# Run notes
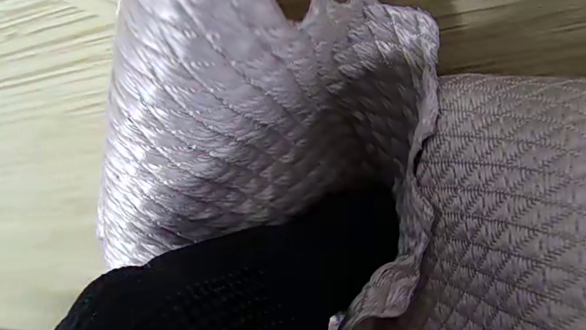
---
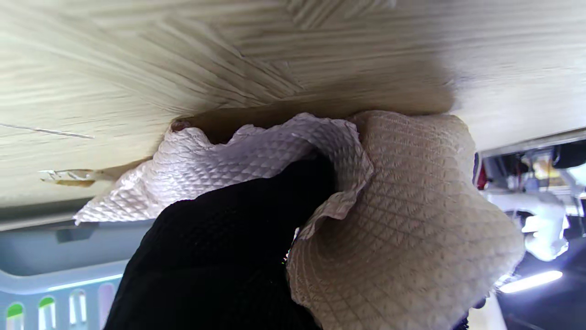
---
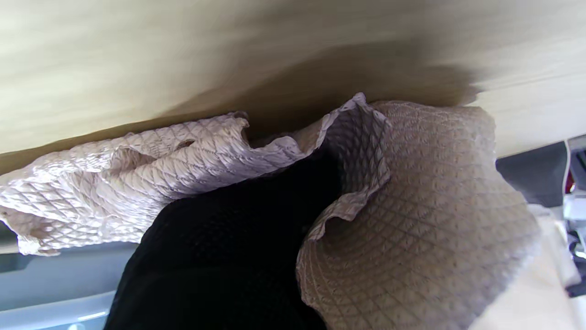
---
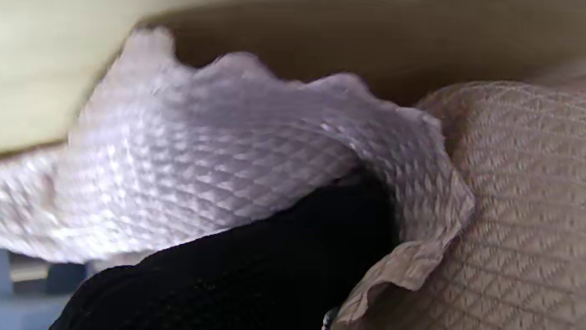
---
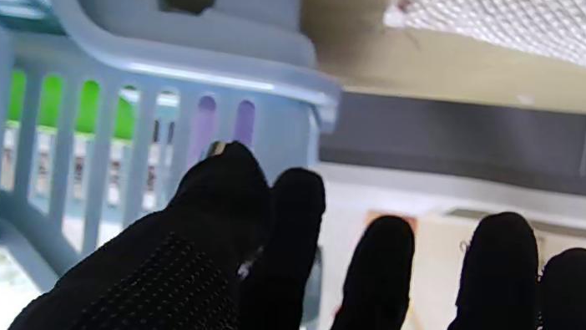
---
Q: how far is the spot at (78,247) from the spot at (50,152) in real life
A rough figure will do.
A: 0.05 meters
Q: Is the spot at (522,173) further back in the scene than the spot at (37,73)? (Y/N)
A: Y
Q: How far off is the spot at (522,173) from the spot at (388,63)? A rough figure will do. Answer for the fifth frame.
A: 0.26 meters
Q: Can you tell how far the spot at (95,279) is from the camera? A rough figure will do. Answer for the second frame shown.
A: 0.19 meters
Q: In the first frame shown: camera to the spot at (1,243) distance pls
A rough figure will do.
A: 0.16 meters
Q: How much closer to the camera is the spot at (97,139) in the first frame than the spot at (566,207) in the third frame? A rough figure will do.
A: 0.33 meters
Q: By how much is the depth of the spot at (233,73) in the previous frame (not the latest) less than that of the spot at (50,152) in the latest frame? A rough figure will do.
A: 0.16 meters
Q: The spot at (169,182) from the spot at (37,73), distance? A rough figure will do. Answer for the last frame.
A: 0.09 meters
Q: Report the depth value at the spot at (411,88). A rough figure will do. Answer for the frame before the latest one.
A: 0.12 meters
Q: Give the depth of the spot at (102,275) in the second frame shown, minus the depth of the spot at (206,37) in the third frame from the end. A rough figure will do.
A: 0.14 meters
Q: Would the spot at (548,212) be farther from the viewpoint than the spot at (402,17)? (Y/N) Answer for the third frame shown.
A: Y
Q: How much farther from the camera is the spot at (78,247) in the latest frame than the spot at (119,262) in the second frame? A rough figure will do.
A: 0.04 meters
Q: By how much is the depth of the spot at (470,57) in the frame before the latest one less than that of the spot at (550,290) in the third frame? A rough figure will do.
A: 0.31 meters
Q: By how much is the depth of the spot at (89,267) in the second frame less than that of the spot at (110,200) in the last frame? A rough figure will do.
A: 0.05 meters
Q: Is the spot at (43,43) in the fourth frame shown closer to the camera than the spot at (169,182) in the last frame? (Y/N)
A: Y
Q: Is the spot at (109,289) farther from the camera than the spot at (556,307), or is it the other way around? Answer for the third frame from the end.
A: the spot at (556,307)
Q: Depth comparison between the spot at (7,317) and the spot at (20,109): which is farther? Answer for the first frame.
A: the spot at (7,317)
